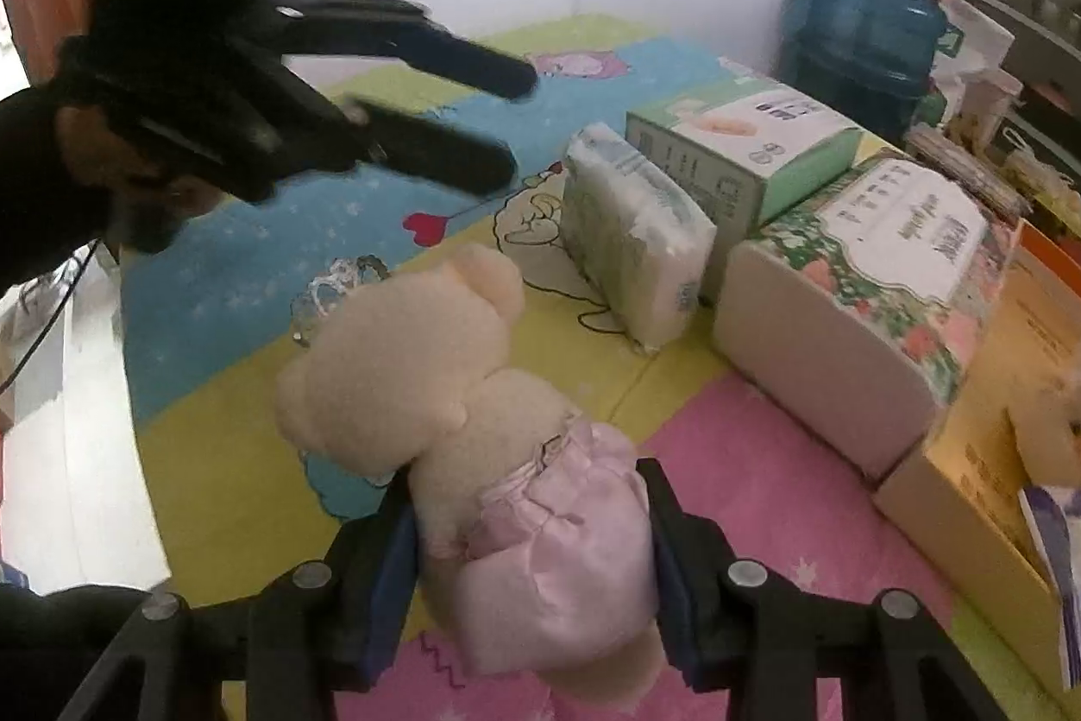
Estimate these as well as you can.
Edge to edge, the plastic-wrapped pack near x=632, y=242 spans 8.1 cm.
From the camera's viewpoint, the closer of the green-and-white carton and the cream teddy bear is the cream teddy bear.
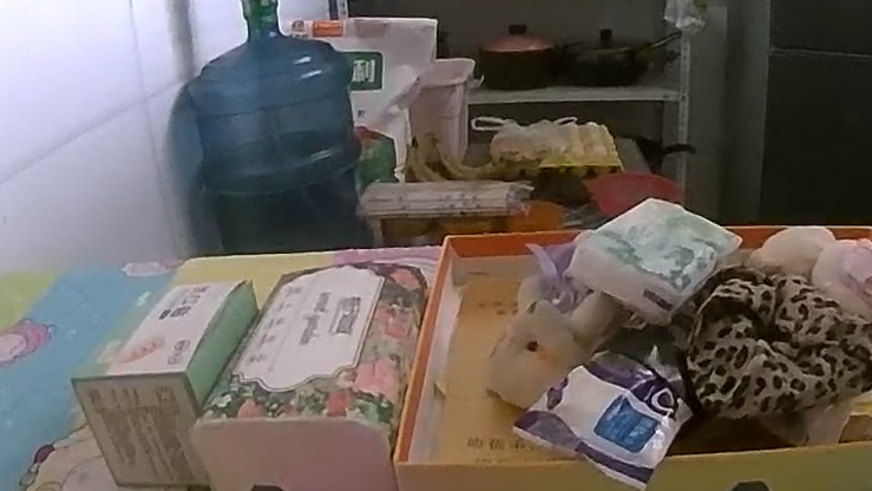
Edge to edge, the pale green-patterned pack near x=659, y=247 spans 5.5 cm.
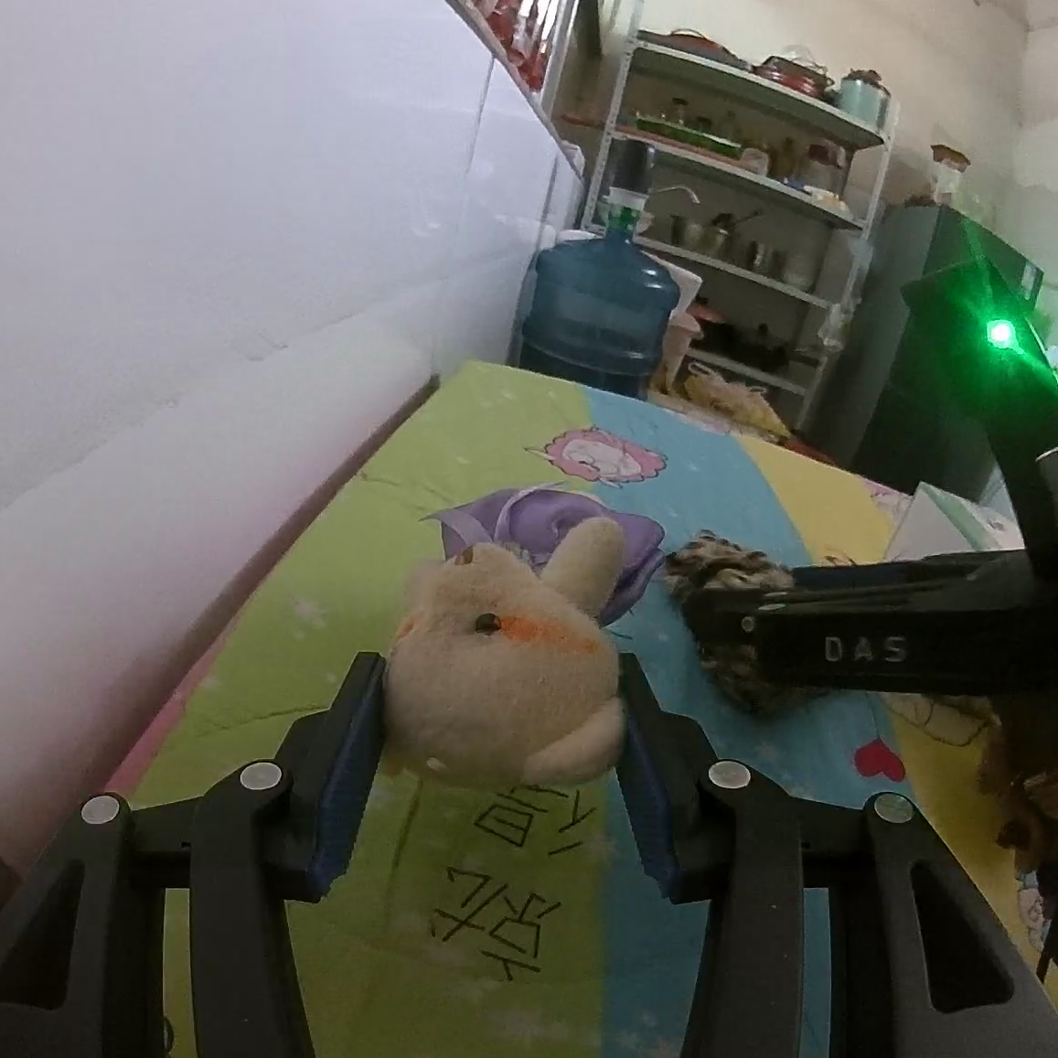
Edge to edge, the beige plush toy spans 4.4 cm.
